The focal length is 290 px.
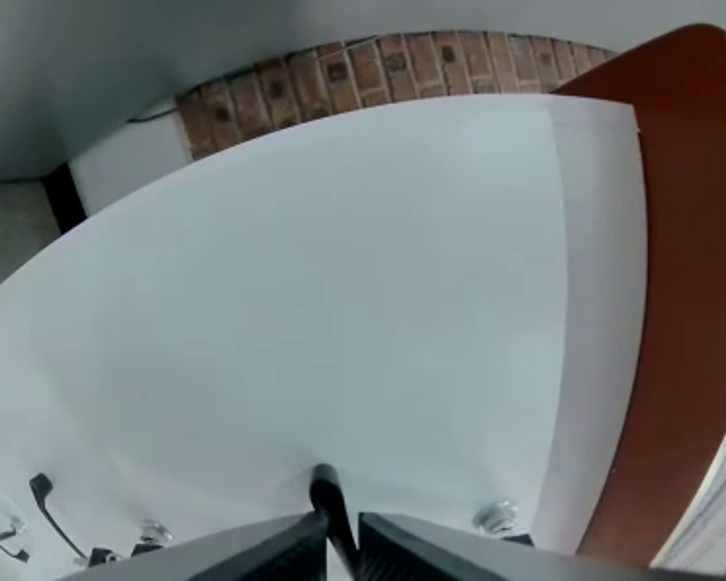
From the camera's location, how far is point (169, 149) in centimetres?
52.8

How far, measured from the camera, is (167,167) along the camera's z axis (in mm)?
534

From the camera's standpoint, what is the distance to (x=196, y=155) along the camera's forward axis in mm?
569

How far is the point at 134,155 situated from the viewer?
0.51m

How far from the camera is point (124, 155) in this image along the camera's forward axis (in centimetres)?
50.8

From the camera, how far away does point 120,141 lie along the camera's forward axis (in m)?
0.50

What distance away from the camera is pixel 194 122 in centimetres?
54.9

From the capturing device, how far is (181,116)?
1.754ft
